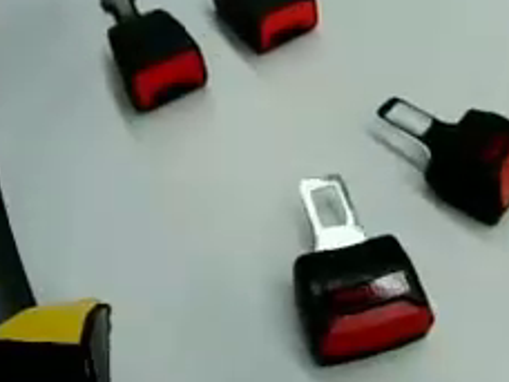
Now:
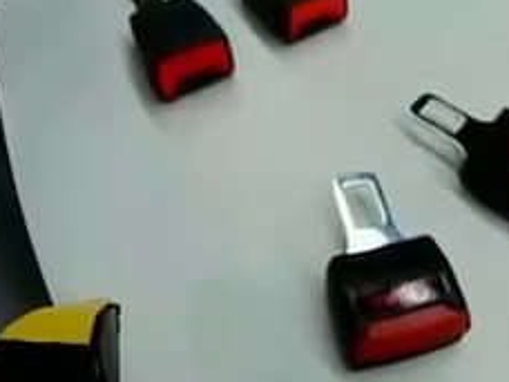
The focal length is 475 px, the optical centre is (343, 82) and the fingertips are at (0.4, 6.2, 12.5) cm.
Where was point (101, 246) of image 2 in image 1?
[86, 251]
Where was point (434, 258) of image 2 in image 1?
[396, 256]
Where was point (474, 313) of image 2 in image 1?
[436, 310]
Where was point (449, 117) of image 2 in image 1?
[415, 119]
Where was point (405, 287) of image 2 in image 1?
[372, 284]
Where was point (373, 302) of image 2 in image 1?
[338, 299]
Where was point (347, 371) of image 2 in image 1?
[316, 367]
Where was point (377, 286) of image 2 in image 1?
[342, 283]
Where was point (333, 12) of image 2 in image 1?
[303, 21]
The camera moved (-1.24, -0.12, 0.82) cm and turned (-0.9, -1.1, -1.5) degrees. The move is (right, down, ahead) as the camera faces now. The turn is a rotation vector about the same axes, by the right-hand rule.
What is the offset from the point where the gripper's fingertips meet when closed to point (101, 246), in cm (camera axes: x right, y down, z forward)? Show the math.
Match in image 1: (86, 251)
Lens distortion: too large to triangulate
Depth by eye ≈ 19.8 cm
Right of the camera ≈ -11.7 cm
Down from the camera ≈ 7.9 cm
From the fingertips = (right, down, depth) - fingertips = (-11.7, 7.9, 19.8) - (0.4, 6.2, 12.5) = (-12.1, 1.7, 7.3) cm
Between the fingers? no
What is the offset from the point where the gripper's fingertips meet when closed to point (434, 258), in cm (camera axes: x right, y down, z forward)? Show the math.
Match in image 1: (396, 256)
Lens distortion: noticeable, but triangulation still works here
Without the rotation = (396, 256) rotated by (0.9, 1.1, 1.5) degrees = (400, 249)
Shift in x = 400 - 434 = -34 px
Pixels from centre = 400 - 343 = 57 px
Depth = (focal length · move right - pixels from centre · move ahead) / shift = (475 · (-1.24) - 57 · 0.82) / (-34) = (-589 - 46.74) / (-34) = -635.74 / (-34) = 18.7 cm
Right of the camera ≈ 3.8 cm
Down from the camera ≈ 7.4 cm
From the fingertips = (right, down, depth) - fingertips = (3.8, 7.4, 18.7) - (0.4, 6.2, 12.5) = (3.4, 1.2, 6.2) cm
Between the fingers? no
